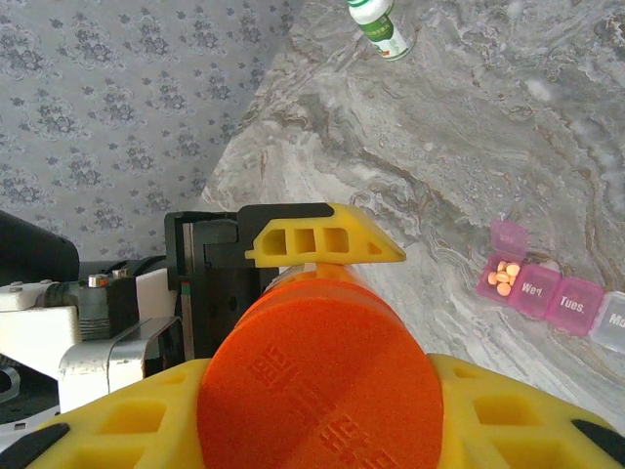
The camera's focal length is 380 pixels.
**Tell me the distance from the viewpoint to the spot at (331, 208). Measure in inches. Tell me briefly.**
The estimated depth of the spot at (331, 208) from the camera is 6.1 inches.

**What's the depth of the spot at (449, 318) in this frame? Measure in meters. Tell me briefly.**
The estimated depth of the spot at (449, 318) from the camera is 0.358 meters.

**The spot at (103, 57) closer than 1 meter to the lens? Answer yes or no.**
yes

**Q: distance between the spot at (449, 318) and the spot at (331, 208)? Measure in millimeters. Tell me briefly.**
The spot at (449, 318) and the spot at (331, 208) sit about 253 millimeters from each other.

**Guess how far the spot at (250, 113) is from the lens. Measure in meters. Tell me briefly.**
In camera coordinates, the spot at (250, 113) has a depth of 0.649 meters.

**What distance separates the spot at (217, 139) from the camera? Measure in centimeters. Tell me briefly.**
Looking through the camera, the spot at (217, 139) is about 71.7 centimeters away.

